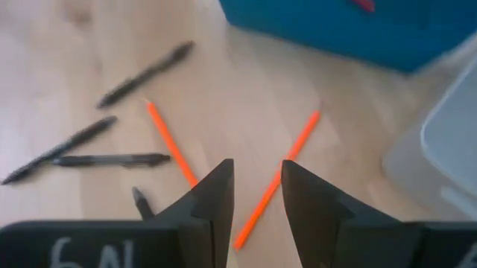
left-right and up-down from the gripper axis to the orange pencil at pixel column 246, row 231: left 2 mm, down 113 mm
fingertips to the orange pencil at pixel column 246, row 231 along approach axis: 87 mm
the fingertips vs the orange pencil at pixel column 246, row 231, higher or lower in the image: higher
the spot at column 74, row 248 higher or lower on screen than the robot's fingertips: lower
